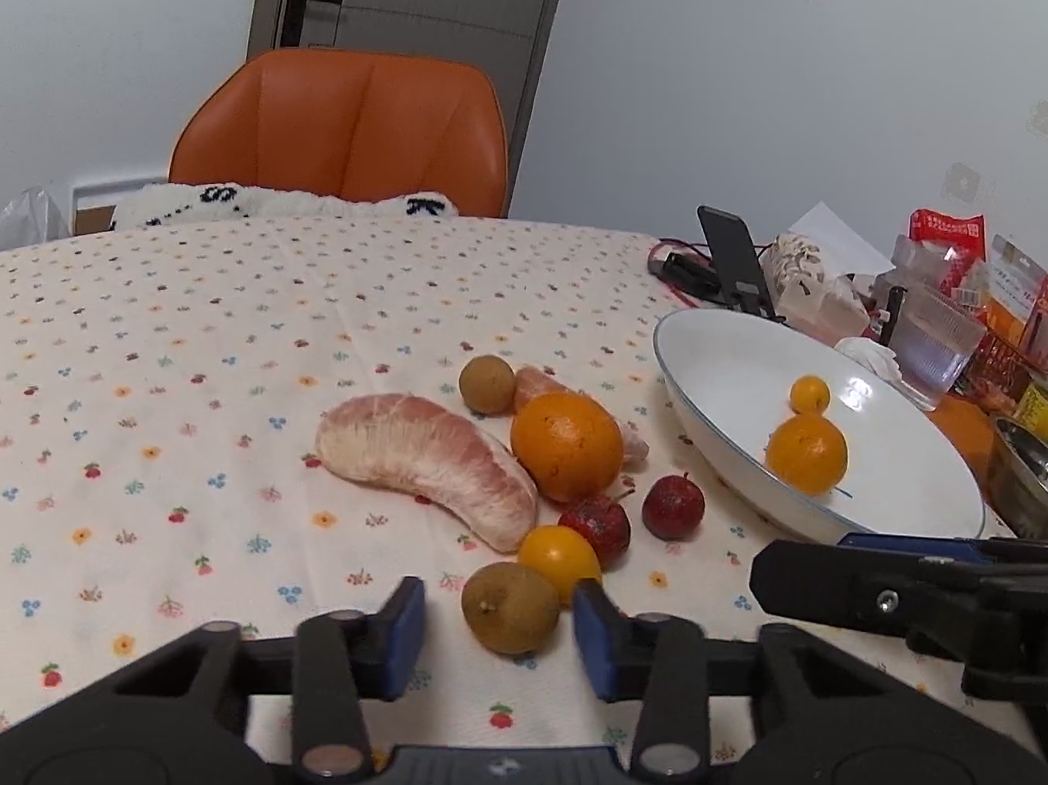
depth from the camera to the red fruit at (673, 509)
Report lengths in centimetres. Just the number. 21.0
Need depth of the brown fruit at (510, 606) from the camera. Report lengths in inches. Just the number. 6.1
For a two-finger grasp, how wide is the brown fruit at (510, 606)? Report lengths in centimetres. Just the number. 2.7
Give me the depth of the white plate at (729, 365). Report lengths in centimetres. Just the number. 32.2
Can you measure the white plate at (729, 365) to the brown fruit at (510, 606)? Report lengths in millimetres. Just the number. 234
